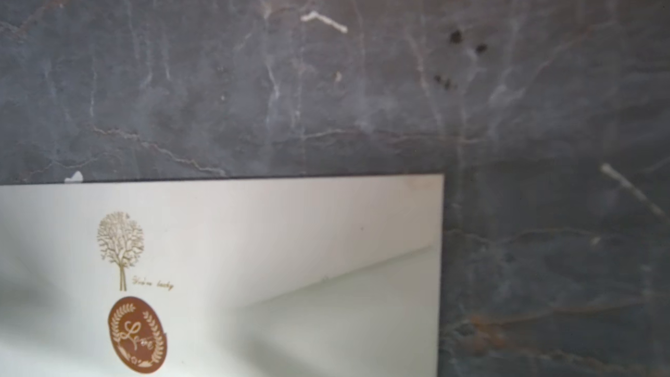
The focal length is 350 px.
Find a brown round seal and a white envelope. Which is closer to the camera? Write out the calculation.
Brown round seal: at (138, 334), depth ≈ 14.2 cm
White envelope: at (283, 276), depth ≈ 11.4 cm
Compare the depths: 11.4 < 14.2
Answer: white envelope
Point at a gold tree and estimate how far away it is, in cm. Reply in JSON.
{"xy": [120, 232], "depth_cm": 13.8}
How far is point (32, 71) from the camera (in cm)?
14.5
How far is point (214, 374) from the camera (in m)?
0.130
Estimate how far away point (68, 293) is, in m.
0.155
